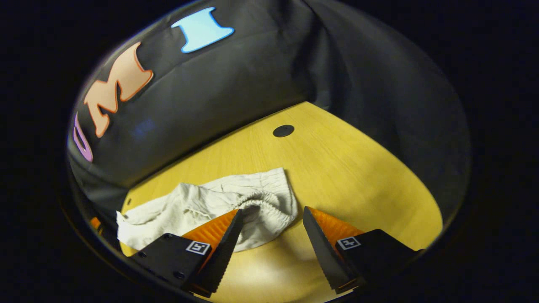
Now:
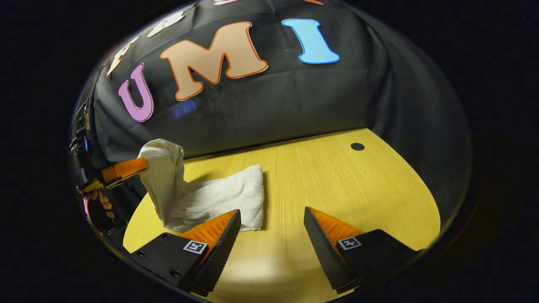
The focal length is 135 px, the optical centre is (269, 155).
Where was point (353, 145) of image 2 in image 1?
[277, 131]
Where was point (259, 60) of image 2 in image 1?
[144, 72]
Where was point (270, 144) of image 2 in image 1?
[188, 153]
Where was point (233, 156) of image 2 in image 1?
[160, 175]
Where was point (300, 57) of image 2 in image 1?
[183, 49]
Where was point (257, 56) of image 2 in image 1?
[141, 69]
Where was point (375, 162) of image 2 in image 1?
[309, 151]
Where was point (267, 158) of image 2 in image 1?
[180, 172]
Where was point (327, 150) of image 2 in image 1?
[239, 147]
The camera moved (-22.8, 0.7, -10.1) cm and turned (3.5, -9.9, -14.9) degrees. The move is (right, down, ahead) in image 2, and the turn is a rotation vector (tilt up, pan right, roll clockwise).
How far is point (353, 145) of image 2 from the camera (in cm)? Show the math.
Same point in image 1: (277, 131)
Lens distortion: too large to triangulate
Depth by eye: about 45.0 cm
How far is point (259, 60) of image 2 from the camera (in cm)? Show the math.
Same point in image 1: (144, 72)
Lens distortion: too large to triangulate
Depth by eye: about 35.7 cm
